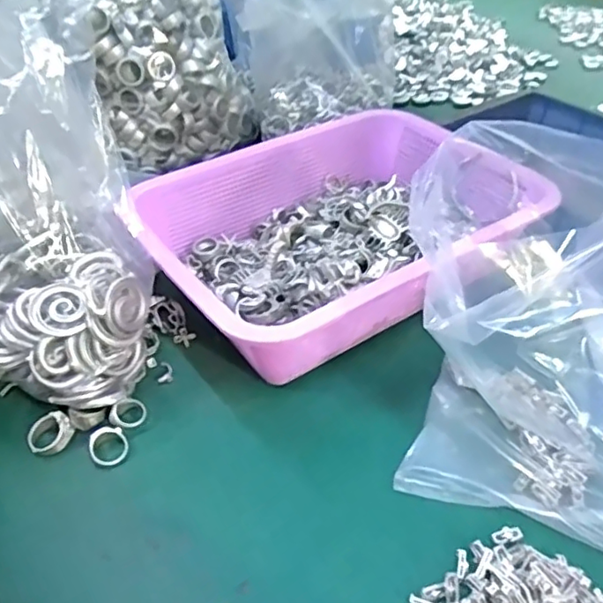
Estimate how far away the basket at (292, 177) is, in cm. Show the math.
Opposite edges: (227, 338), (534, 171)
Real span ≈ 28.6 cm
Span in the image = √((534 − 227)² + (338 − 171)²) = 349 px
Focal length ≈ 610 px
Depth = focal length × real span ÷ span in the image = 610 × 28.6 ÷ 349 = 50.0 cm
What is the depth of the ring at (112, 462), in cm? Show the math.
Opposite edges: (107, 426), (107, 467)
Real span ≈ 2.7 cm
Span in the image = 467 − 426 = 41 px
Depth = focal length × real span ÷ span in the image = 610 × 2.7 ÷ 41 = 40.2 cm
